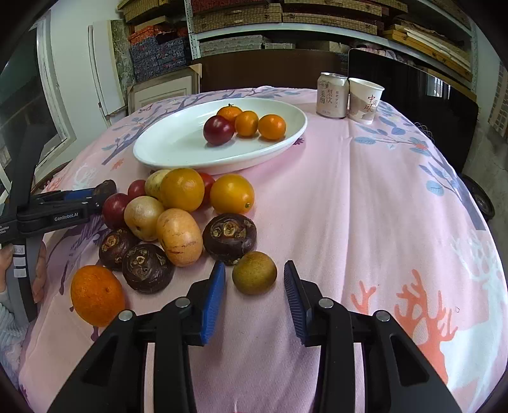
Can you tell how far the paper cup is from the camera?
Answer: 10.8 inches.
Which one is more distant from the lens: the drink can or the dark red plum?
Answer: The drink can.
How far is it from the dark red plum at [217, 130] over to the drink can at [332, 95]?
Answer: 9.3 inches.
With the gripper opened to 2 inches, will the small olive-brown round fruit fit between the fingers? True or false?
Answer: True.
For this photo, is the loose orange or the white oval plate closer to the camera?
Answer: The loose orange.
